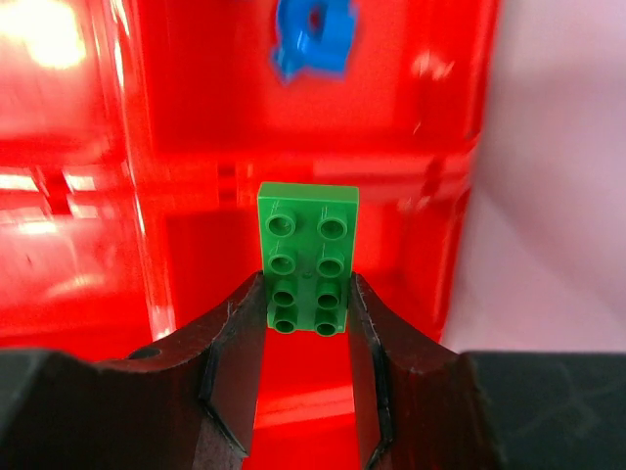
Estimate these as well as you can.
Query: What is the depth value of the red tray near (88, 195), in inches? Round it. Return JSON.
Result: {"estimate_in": 6}
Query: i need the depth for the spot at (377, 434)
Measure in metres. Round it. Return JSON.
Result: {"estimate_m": 0.07}
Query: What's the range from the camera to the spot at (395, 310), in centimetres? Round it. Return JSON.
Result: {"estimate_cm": 28}
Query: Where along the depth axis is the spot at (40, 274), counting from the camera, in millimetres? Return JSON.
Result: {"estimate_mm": 225}
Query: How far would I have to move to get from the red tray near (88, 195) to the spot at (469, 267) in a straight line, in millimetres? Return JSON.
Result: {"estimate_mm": 220}
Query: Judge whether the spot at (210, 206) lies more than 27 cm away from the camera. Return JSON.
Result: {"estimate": false}
